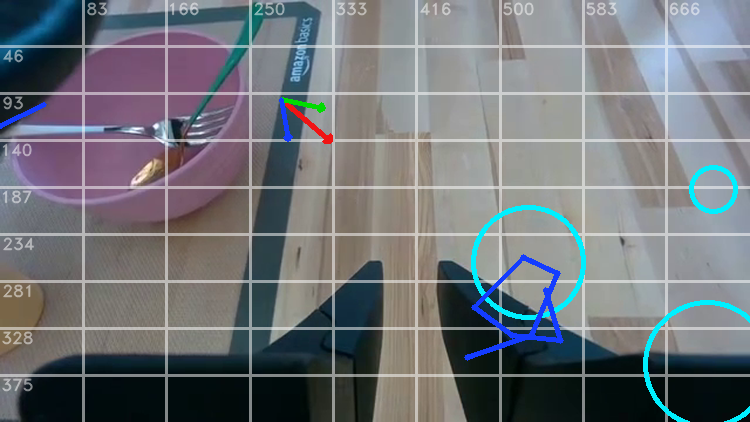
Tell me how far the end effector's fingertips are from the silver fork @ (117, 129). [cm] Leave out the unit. 26.8
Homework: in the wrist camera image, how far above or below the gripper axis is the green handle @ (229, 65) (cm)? up by 6.3
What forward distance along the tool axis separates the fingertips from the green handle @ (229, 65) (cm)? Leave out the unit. 17.9
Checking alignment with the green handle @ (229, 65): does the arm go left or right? left
